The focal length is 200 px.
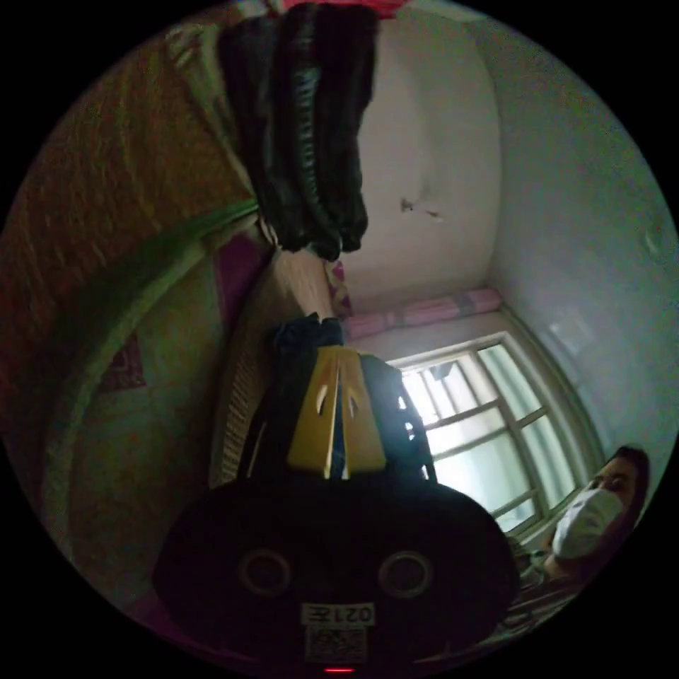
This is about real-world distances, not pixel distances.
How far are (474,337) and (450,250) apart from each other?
1.320 meters

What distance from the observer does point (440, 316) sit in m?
2.827

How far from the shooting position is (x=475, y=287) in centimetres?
287.6

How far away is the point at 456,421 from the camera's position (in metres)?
2.210

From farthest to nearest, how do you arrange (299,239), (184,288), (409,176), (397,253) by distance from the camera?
(397,253) > (409,176) > (299,239) > (184,288)

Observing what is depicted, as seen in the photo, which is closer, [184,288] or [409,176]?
[184,288]

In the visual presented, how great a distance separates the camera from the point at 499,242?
2.104 m

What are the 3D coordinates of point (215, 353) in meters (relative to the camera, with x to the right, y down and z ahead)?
(-0.161, 0.012, 0.220)

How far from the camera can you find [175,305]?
0.542 feet

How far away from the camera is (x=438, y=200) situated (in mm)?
1863

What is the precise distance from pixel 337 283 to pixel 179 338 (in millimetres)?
2610

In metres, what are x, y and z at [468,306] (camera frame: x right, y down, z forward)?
(1.906, -0.580, 2.665)

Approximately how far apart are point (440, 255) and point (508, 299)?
1.278 meters

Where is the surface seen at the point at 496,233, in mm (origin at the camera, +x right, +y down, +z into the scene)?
(2197, -1588, 2085)

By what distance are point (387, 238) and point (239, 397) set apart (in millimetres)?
2601

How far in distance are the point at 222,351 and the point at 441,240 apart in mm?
2904

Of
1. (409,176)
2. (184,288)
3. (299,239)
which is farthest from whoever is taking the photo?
(409,176)

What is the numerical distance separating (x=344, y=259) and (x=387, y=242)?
606 mm

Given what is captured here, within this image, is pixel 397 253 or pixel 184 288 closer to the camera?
pixel 184 288

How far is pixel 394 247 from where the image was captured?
2.404m

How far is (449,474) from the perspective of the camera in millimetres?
1886

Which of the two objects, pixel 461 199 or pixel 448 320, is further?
pixel 448 320

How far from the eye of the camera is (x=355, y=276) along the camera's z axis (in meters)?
2.722
